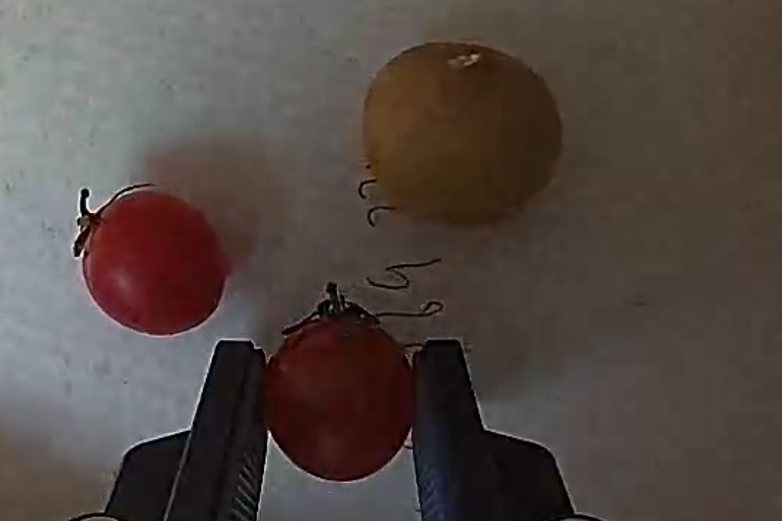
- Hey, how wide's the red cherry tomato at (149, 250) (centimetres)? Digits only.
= 2.1
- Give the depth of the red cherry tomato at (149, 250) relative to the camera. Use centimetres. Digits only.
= 12.1
